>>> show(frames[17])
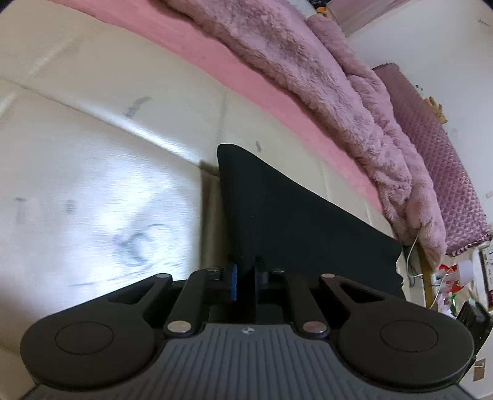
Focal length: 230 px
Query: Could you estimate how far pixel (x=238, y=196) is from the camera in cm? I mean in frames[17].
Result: About 17.8 centimetres.
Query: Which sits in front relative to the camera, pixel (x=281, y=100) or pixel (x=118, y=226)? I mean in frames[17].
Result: Pixel (x=118, y=226).
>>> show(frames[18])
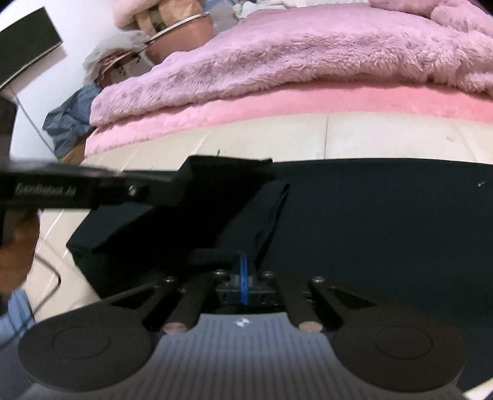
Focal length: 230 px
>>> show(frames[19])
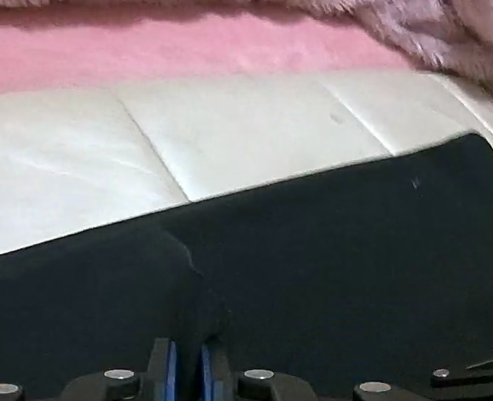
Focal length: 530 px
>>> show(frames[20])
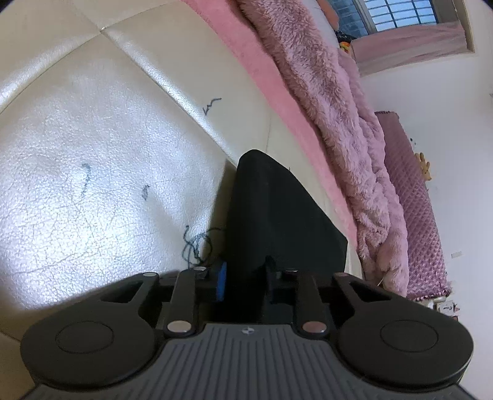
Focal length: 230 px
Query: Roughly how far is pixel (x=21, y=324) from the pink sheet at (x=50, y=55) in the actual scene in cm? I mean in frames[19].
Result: About 21.6 centimetres.
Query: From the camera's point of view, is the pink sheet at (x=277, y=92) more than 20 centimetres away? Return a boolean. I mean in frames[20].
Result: True
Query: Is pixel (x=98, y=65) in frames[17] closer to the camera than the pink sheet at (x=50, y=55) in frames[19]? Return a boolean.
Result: True
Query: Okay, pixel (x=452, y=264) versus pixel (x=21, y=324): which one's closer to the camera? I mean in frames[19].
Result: Pixel (x=21, y=324).
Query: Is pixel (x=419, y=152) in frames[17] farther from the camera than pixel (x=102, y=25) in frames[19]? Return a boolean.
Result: True
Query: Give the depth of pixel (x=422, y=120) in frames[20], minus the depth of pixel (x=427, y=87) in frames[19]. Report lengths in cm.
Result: 129.1 centimetres.
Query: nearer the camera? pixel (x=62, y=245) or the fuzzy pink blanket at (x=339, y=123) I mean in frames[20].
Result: Pixel (x=62, y=245).
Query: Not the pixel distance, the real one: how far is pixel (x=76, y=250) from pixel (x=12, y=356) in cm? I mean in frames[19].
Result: About 6.7 centimetres.
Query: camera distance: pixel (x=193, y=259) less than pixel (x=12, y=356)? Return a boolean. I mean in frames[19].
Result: False
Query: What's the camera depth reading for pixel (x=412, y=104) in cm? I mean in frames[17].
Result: About 144.3 centimetres.
